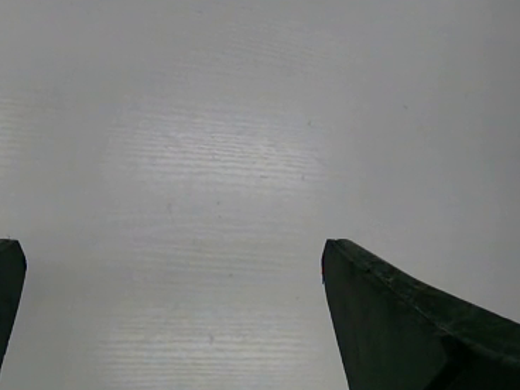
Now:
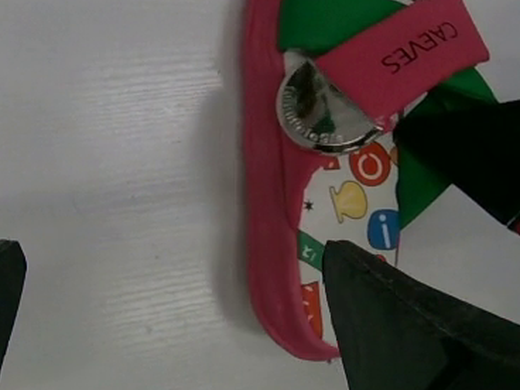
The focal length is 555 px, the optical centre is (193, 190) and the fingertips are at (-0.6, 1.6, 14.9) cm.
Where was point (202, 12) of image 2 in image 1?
[303, 68]
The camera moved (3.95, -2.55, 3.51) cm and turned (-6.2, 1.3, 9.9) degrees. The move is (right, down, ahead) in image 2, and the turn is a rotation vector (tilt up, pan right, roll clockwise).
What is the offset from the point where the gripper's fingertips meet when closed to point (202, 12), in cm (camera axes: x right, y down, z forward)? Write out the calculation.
Same point in image 1: (303, 68)
Lens distortion: small
Without the rotation = (303, 68) rotated by (6.2, -1.3, -9.9) degrees = (265, -13)
Parallax in x = 265 - 202 = 63 px
Pixels from centre = 265 - 193 = 72 px
Depth = (focal length × move right - pixels from centre × move ahead) / parallax = (555 × 3.95 - 72 × 3.51) / 63 = (2192.25 - 252.72) / 63 = 1939.53 / 63 = 30.8 cm
Right of the camera = (x - centre x) × depth / focal length = (202 - 193) × 30.8 / 555 = 0.5 cm
Down from the camera = (y - centre y) × depth / focal length = (12 - 190) × 30.8 / 555 = -9.9 cm
Offset = (right, down, depth) - fingertips = (0.5, -9.9, 30.8) - (-0.6, 1.6, 14.9) = (1.1, -11.5, 15.9) cm
Would the fingertips close on that exact spot? no
